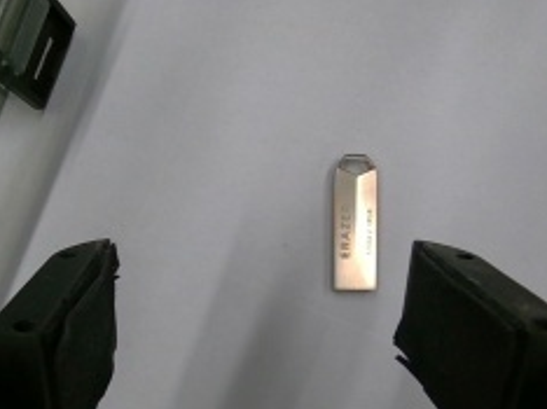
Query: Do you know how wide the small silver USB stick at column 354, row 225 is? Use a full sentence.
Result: The real-world width of the small silver USB stick at column 354, row 225 is close to 12 mm.
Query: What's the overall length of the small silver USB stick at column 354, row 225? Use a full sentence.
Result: The longest side of the small silver USB stick at column 354, row 225 is approximately 39 mm.
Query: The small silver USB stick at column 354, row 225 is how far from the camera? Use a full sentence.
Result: Looking through the camera, the small silver USB stick at column 354, row 225 is about 144 mm away.
